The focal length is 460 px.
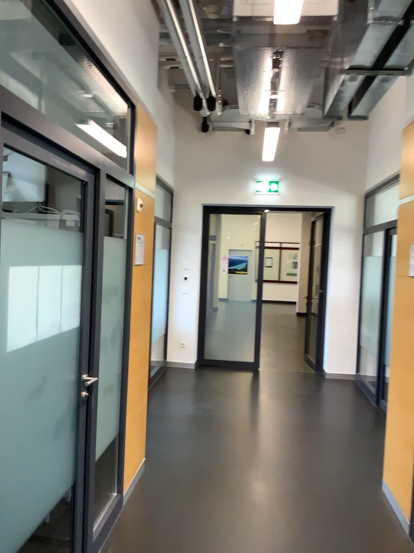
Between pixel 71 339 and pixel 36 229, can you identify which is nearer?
pixel 36 229

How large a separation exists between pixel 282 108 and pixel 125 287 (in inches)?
118

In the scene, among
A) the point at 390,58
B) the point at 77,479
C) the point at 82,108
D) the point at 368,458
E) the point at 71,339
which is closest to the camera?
the point at 71,339

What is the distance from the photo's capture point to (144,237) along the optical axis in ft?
10.3

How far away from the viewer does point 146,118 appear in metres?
3.14

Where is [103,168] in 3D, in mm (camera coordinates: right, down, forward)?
(-522, -517, 2338)

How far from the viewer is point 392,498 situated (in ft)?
10.2

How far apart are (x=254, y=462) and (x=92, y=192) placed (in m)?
2.57

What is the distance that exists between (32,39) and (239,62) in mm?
1591

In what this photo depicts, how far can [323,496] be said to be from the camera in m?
3.19

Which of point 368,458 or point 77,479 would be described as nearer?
point 77,479

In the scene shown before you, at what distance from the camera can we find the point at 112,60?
229 cm

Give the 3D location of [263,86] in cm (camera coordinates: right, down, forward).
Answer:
(51, -166, 414)

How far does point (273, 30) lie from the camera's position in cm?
296

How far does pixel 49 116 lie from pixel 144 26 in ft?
2.97

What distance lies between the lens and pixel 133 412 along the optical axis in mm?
3053

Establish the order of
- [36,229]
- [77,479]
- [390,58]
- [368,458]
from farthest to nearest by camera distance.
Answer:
[368,458]
[390,58]
[77,479]
[36,229]

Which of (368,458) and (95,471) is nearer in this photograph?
(95,471)

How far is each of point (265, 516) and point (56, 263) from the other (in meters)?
2.14

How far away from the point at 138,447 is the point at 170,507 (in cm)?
44

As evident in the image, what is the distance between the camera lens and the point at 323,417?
479cm

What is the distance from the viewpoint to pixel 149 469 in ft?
11.4

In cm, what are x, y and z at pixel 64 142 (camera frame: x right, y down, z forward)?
(-57, -51, 185)
